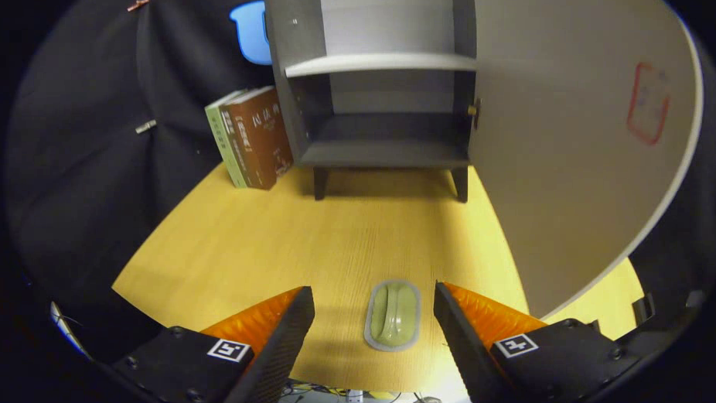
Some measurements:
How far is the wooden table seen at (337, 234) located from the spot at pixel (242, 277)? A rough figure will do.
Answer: Close to 19cm.
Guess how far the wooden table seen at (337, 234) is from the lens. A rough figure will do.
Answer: The wooden table seen at (337, 234) sits about 44cm away.
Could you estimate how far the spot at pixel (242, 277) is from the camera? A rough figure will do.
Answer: Estimated at 39cm.
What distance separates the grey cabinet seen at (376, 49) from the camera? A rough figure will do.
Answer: Looks like 55cm.
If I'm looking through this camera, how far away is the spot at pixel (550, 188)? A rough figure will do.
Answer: Looks like 17cm.
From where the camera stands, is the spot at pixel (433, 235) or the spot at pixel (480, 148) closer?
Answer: The spot at pixel (480, 148) sits closer.
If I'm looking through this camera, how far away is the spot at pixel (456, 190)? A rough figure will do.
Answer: Roughly 47cm.
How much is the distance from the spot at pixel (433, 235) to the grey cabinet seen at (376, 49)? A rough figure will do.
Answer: The distance is about 55cm.
